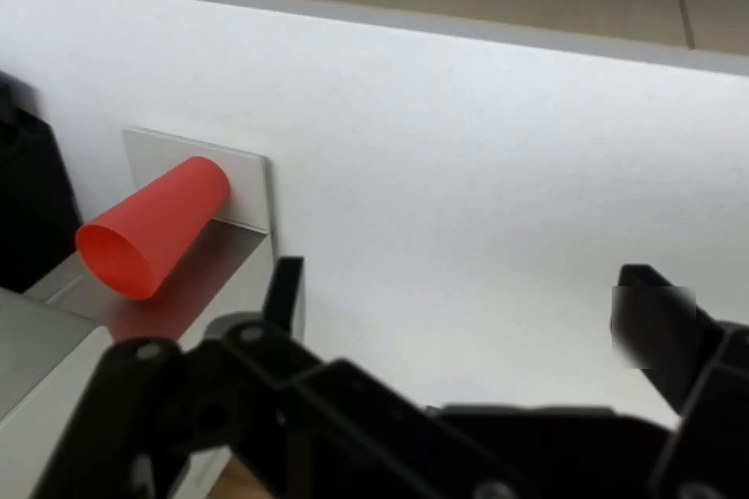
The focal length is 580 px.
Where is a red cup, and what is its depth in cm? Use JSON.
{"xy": [132, 243], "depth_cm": 50.3}
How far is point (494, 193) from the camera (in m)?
0.539
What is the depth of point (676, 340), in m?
0.131
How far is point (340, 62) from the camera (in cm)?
52.4
